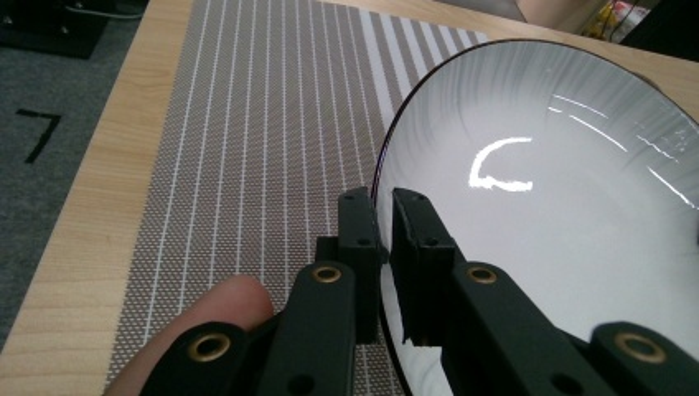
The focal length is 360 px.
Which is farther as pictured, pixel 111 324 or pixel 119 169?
pixel 119 169

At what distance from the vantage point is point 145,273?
0.177 meters

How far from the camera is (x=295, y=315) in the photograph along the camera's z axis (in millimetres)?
60

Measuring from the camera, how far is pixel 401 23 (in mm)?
367

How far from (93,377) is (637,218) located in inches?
10.14

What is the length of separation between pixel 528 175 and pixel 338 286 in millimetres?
148

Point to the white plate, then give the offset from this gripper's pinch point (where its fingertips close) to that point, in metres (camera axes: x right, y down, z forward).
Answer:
[559, 205], offset (0.095, -0.004, 0.064)

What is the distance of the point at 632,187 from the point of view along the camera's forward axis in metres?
0.176

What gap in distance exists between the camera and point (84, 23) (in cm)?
112.1

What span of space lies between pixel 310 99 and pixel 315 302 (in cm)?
23.0

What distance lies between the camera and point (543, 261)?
16.7 cm

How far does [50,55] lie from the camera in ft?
3.423

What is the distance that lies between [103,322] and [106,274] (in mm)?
23

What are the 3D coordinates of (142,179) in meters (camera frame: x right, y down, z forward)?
(-0.118, -0.011, 0.203)

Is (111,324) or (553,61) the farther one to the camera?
(553,61)

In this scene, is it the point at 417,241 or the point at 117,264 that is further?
the point at 117,264

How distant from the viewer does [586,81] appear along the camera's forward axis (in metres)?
0.186

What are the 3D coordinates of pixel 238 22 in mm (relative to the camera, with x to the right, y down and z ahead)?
(-94, -148, 300)
